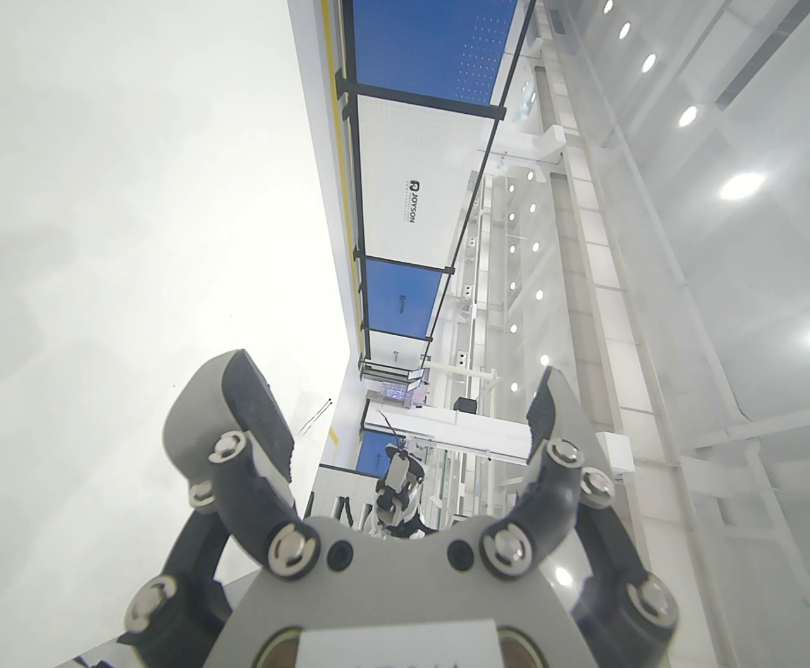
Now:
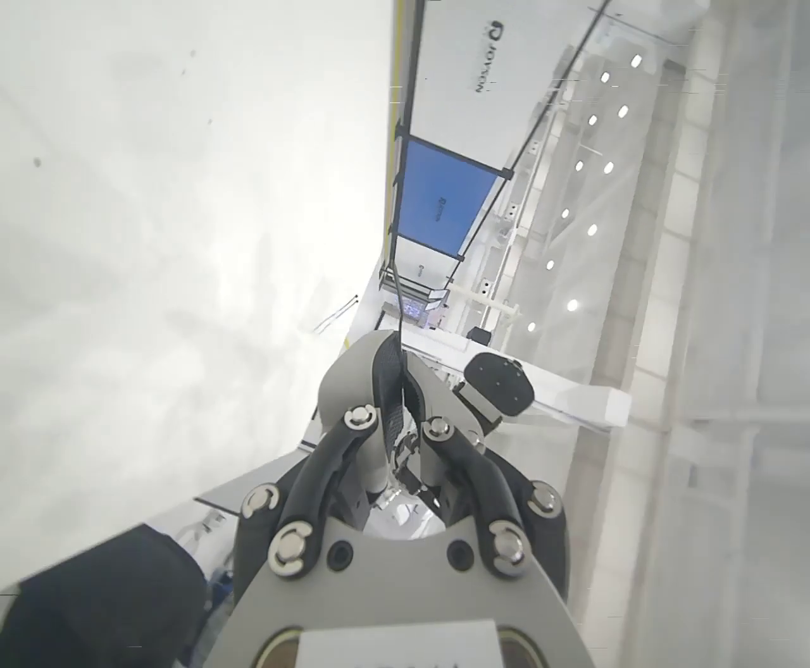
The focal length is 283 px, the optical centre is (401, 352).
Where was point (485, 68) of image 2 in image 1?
[413, 207]
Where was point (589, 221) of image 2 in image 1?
[534, 288]
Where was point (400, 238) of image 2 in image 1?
[372, 332]
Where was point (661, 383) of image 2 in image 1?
[650, 418]
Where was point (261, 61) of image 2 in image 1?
[255, 297]
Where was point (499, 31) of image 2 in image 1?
[417, 186]
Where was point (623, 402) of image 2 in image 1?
[622, 444]
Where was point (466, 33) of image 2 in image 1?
[393, 188]
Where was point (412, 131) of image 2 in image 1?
[367, 253]
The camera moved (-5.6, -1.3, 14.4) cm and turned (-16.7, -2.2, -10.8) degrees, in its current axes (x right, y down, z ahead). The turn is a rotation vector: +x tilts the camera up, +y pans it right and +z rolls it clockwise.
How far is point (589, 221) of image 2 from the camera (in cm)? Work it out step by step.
Match in image 1: (534, 288)
Lens distortion: small
Corrected for the turn = (534, 288) rotated by (16.7, 2.2, 10.8) degrees = (582, 223)
Shift in x = 582 − 589 = -7 px, too small to triangulate
Estimated depth ≈ 498.5 cm
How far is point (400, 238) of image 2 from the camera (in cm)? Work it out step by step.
Match in image 1: (372, 332)
Lens distortion: small
Corrected for the turn = (372, 332) rotated by (16.7, 2.2, 10.8) degrees = (394, 241)
Shift in x = 394 − 400 = -6 px, too small to triangulate
Estimated depth ≈ 321.1 cm
